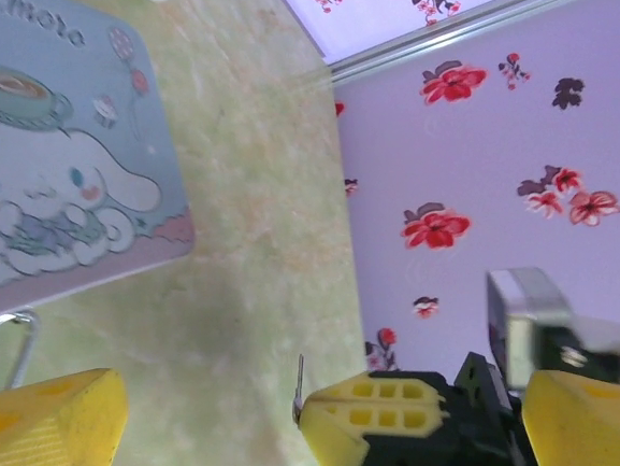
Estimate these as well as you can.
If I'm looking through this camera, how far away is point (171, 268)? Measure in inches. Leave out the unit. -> 12.8
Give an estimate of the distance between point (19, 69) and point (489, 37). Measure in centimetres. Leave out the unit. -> 80.8
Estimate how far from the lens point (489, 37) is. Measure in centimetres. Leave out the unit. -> 77.0
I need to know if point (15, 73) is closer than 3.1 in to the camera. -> No
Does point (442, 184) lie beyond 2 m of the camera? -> No
